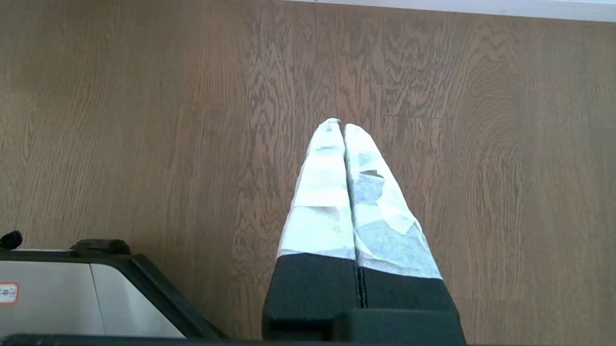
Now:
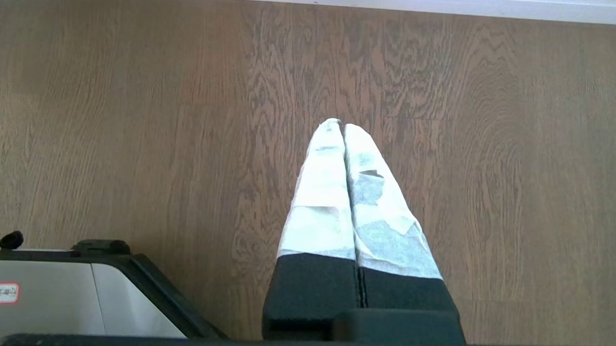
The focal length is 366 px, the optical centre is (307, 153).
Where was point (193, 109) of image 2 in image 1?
[192, 108]
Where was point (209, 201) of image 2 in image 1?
[209, 200]
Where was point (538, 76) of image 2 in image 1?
[540, 75]
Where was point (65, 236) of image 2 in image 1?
[65, 235]
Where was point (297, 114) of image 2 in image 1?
[297, 113]
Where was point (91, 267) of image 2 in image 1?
[90, 267]
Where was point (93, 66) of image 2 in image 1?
[92, 65]
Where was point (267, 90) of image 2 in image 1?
[267, 89]
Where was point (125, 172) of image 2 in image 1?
[124, 171]
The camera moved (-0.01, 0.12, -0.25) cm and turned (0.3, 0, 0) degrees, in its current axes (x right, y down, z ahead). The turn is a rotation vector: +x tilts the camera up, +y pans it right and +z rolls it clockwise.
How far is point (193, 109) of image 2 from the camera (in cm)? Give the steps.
Same point in image 1: (192, 108)
Lens distortion: small
With the camera's turn undone = (192, 108) rotated by (-0.3, 0, 0) degrees = (192, 110)
Disparity in x = 192 - 193 = -1 px, too small to triangulate
Estimated depth ≈ 71.0 cm
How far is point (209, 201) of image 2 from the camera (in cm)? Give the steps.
Same point in image 1: (209, 200)
Lens distortion: small
With the camera's turn undone = (209, 200) rotated by (-0.3, 0, 0) degrees = (209, 202)
Disparity in y = 202 - 201 = 1 px, too small to triangulate
Estimated depth ≈ 68.3 cm
